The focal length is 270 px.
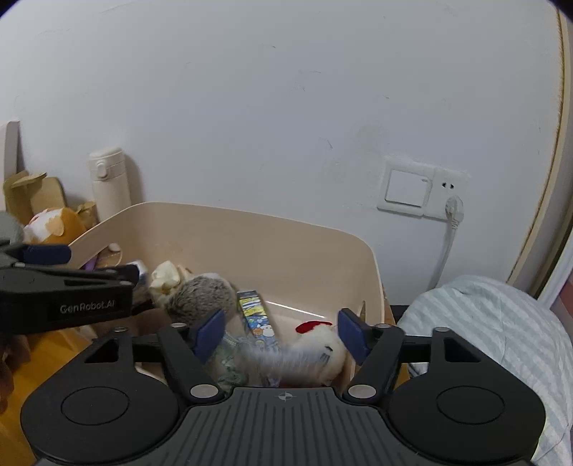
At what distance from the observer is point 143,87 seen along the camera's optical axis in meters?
0.322

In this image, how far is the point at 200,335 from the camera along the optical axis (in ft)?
0.321

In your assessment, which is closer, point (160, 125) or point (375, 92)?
point (375, 92)

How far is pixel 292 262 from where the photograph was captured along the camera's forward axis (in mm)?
303

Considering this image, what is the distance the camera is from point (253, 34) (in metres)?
0.283

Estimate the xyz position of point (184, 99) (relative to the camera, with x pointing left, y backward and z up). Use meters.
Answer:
(0.155, -0.338, 0.232)

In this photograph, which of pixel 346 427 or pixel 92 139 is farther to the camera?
pixel 92 139

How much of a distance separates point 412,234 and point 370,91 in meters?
0.255

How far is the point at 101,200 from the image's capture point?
359 millimetres

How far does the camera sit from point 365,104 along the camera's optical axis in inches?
13.12

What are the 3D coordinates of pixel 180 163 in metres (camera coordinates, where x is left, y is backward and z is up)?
(0.173, -0.395, 0.144)

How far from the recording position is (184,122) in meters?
0.358

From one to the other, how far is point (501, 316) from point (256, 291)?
13.78 inches

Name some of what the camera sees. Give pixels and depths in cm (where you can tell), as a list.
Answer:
- red comb (311,327)
- beige plastic bin (250,229): 30.0 cm
- plugged cable (451,214)
- cartoon box (256,315): 28.6 cm
- grey hedgehog plush (202,292): 27.3 cm

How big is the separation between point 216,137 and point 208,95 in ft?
0.222

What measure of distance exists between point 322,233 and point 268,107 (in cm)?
21.1

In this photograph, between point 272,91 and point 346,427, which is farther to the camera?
point 272,91

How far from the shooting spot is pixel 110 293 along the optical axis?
0.416 ft
